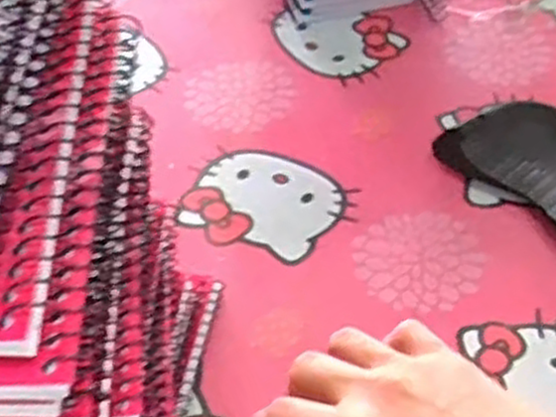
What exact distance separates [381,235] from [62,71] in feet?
0.786

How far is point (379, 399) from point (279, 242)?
0.150m

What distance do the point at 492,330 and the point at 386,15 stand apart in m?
0.241

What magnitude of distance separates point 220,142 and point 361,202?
3.66 inches

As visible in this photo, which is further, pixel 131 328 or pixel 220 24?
pixel 220 24

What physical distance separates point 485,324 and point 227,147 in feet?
0.587

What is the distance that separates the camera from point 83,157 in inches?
8.64

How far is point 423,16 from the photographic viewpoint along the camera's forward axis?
20.90 inches

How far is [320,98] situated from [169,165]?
0.103m

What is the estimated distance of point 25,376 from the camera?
182mm

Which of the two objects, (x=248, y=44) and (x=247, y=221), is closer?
(x=247, y=221)

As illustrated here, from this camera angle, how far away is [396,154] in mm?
464

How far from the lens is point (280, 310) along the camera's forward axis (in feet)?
1.315

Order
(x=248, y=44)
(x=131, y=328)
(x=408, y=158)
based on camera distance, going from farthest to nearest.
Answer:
(x=248, y=44) → (x=408, y=158) → (x=131, y=328)

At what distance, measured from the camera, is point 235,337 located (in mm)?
392

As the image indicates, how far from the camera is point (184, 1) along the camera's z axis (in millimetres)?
557

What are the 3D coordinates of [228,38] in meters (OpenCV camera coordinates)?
(-0.033, -0.114, 0.531)

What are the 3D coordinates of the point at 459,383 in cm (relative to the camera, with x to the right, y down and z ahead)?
(6.9, 6.7, 30.3)

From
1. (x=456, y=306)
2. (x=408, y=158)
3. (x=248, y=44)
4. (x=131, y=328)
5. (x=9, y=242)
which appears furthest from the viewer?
(x=248, y=44)

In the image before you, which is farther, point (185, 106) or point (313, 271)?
point (185, 106)

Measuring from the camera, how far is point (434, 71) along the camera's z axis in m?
0.507

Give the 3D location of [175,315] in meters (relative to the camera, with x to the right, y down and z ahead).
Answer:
(-0.047, 0.049, 0.366)

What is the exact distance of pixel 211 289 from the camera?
401mm
